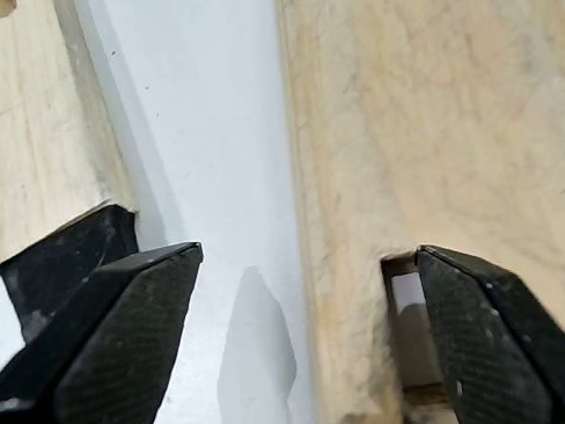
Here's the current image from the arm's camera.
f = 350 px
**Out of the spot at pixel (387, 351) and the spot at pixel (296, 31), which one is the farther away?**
the spot at pixel (296, 31)

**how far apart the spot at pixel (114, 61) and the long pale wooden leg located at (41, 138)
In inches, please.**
roughly 2.3 inches

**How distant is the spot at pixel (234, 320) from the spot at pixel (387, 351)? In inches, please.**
roughly 2.2 inches

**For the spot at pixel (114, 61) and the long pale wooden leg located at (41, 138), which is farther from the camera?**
the spot at pixel (114, 61)

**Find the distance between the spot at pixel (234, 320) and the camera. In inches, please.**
roughly 4.8 inches

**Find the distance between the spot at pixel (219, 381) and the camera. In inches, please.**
roughly 4.5 inches

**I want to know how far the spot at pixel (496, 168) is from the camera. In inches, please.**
roughly 4.1 inches

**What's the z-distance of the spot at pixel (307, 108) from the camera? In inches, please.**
roughly 4.6 inches

